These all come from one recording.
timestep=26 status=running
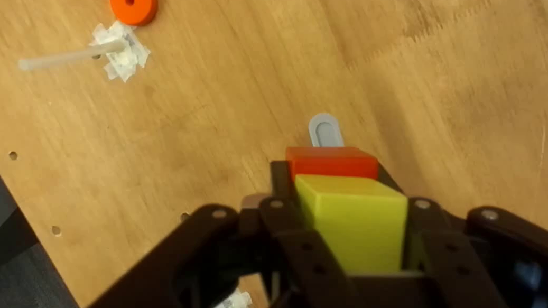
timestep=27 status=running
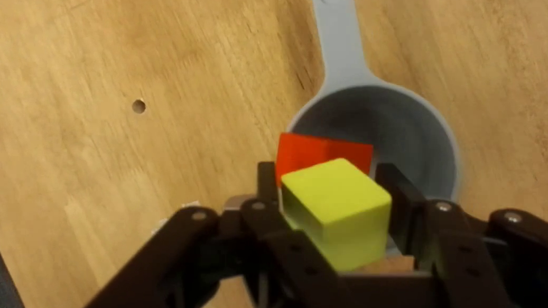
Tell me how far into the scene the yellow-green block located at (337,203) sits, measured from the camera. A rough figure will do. about 140 mm
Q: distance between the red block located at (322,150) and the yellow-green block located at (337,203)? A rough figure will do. about 41 mm
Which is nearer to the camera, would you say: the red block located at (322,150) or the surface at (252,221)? the surface at (252,221)
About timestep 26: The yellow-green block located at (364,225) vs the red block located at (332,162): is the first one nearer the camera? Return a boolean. true
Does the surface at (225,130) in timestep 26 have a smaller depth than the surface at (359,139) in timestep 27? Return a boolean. false
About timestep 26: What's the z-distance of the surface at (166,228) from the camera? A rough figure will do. about 342 mm
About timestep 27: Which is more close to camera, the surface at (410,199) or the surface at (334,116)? the surface at (410,199)
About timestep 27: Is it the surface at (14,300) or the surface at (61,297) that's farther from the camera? the surface at (14,300)
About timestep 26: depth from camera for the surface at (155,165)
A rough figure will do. about 329 mm
